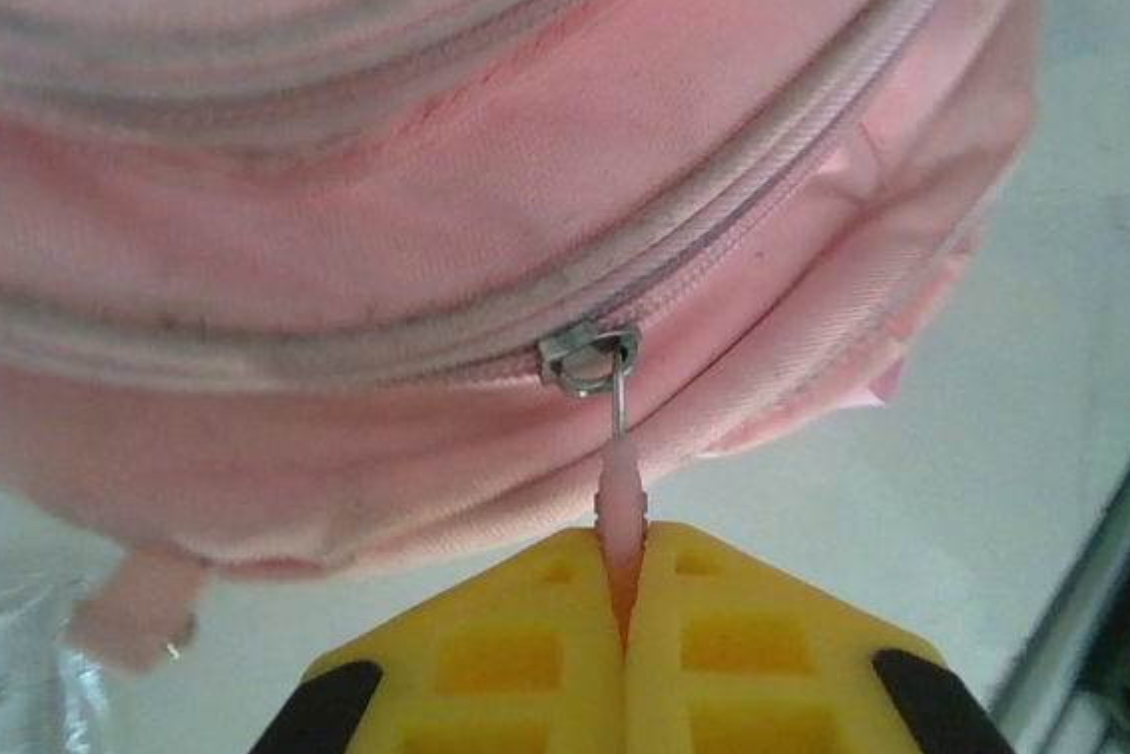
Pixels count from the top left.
Set the gripper width for the thin pink backpack strap at (132, 625): how wide is it? I need it in centimetres. Answer in JSON. -> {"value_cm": 2.0}
Compute the norm of the vector from the large pink fabric backpack at (244, 292) to the thin pink backpack strap at (132, 625). I need it in centimetres. Answer in JSON. -> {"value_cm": 7.2}
From this vantage point, how far off is the thin pink backpack strap at (132, 625)? I need it in centimetres. Answer in JSON. -> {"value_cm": 15.8}
distance camera the large pink fabric backpack
I need it in centimetres. Answer in JSON. -> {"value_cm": 15.9}
